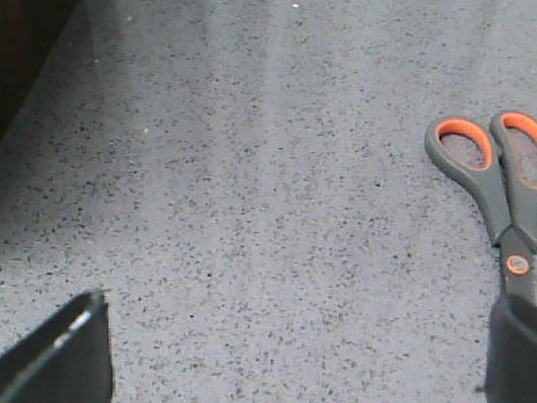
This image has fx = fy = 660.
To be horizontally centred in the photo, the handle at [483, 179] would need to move left.
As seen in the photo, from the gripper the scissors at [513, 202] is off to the right.
